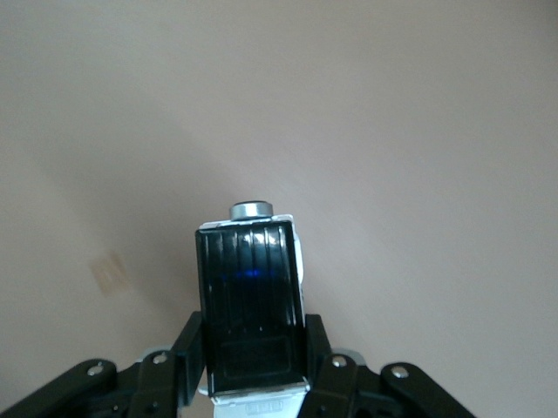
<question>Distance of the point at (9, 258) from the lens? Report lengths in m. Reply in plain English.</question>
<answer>From where the picture was taken, the point at (9, 258) is about 0.251 meters away.</answer>
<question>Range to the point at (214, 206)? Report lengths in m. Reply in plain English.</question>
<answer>The depth of the point at (214, 206) is 0.260 meters.</answer>
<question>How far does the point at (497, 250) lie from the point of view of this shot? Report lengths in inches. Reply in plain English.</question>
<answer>From the viewpoint of this photo, the point at (497, 250) is 10.6 inches away.</answer>
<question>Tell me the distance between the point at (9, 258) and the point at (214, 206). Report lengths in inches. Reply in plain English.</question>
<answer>Between the point at (9, 258) and the point at (214, 206), the distance is 6.2 inches.</answer>
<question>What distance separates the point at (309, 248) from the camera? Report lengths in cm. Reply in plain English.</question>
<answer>The distance from the camera to the point at (309, 248) is 26.2 centimeters.</answer>
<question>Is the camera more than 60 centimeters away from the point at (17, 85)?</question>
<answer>No.</answer>
